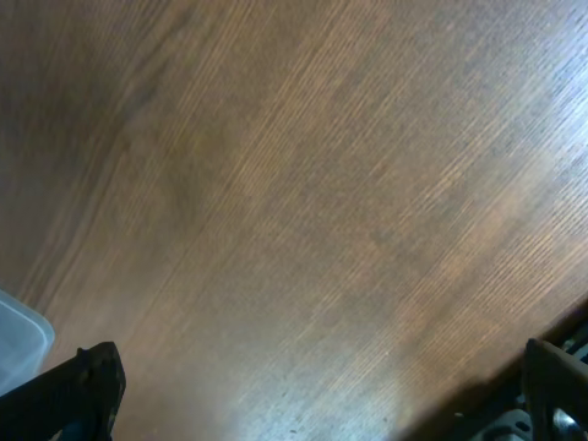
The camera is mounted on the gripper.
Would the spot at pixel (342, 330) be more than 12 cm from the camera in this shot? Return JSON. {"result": true}
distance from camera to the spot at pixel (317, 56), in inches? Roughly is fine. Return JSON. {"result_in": 9}
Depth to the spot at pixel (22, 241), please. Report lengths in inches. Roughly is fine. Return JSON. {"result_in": 13}
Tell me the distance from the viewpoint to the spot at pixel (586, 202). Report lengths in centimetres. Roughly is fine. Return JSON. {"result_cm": 23}
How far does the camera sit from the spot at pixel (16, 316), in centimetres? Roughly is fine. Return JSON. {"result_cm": 36}
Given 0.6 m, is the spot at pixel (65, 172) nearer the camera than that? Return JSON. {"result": true}
